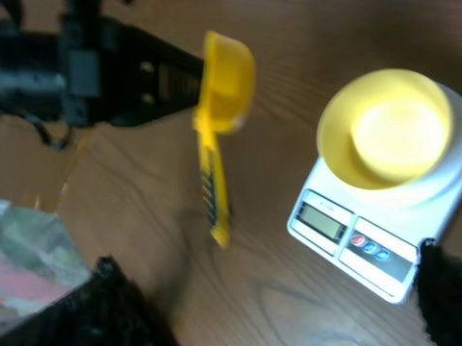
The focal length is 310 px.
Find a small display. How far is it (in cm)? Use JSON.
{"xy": [312, 216], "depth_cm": 37.2}
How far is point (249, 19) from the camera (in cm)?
57.5
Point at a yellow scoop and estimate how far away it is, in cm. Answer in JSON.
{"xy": [228, 81], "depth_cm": 18.5}
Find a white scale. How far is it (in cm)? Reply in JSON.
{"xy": [365, 227], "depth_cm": 33.0}
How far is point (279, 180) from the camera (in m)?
0.44
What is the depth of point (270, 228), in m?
0.42
